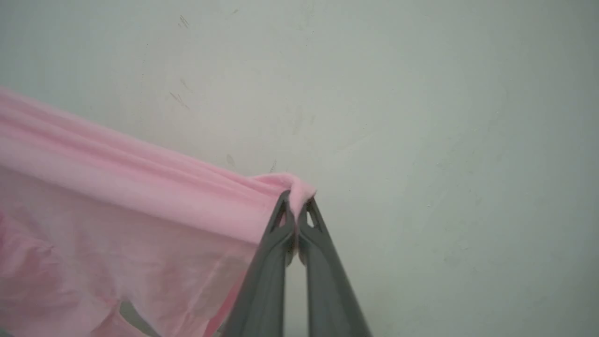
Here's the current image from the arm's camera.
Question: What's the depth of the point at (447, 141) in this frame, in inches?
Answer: 10.2 inches

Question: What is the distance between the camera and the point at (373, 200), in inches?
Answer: 12.0 inches

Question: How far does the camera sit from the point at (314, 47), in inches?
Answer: 9.8 inches

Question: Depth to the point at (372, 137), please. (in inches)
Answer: 10.8 inches

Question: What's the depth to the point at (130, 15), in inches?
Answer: 10.5 inches

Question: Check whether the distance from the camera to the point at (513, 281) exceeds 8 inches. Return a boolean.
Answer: true

